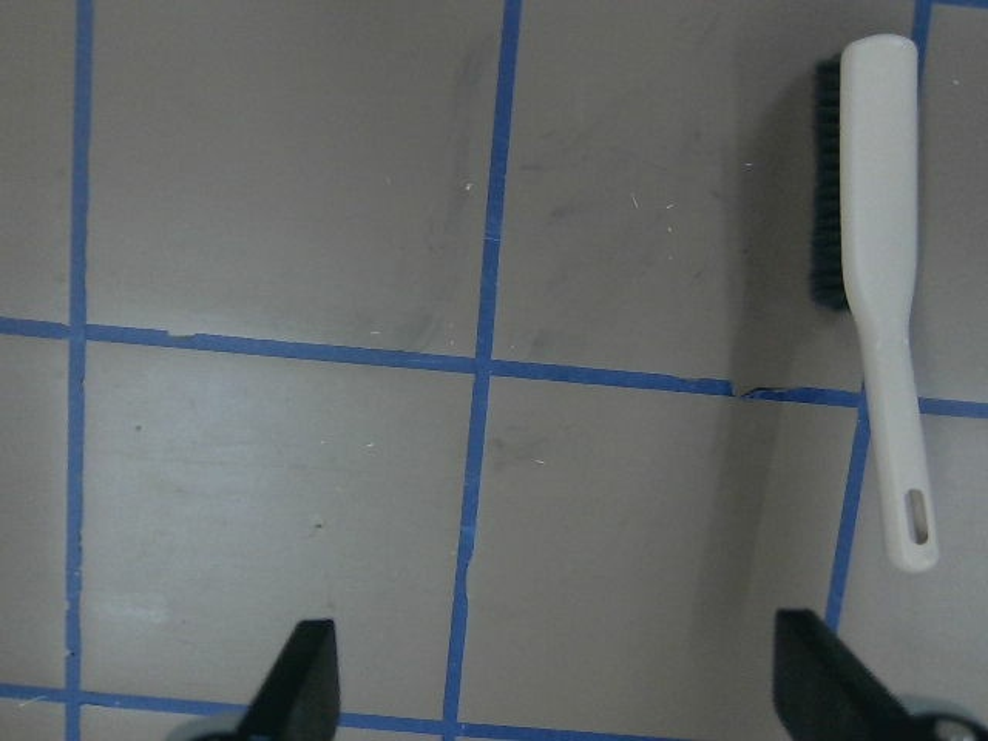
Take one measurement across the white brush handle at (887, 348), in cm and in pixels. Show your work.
Physical size ≈ 27.1 cm
Opposite edges: (873, 38), (897, 565)
Apparent size = √((897 − 873)² + (565 − 38)²) = 528 px
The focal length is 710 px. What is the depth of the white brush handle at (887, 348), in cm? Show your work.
Depth = focal length × physical size ÷ apparent size = 710 × 27.1 ÷ 528 = 36.4 cm
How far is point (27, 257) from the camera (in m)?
0.422
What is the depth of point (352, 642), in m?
0.458
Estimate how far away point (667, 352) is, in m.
0.437
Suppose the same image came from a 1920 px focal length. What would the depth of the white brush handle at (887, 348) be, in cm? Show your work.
Depth = focal length × physical size ÷ apparent size = 1920 × 27.1 ÷ 528 = 98.5 cm
